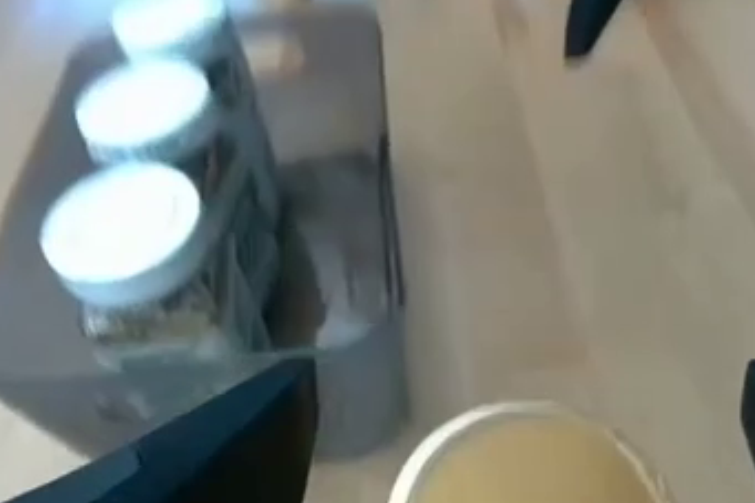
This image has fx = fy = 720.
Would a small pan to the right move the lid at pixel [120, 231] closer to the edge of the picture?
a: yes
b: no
a
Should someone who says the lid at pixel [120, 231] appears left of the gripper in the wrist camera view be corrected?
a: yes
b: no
b
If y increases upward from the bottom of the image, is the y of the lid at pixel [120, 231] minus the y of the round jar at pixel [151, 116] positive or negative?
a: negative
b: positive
a
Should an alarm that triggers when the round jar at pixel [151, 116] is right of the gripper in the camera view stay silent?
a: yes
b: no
a
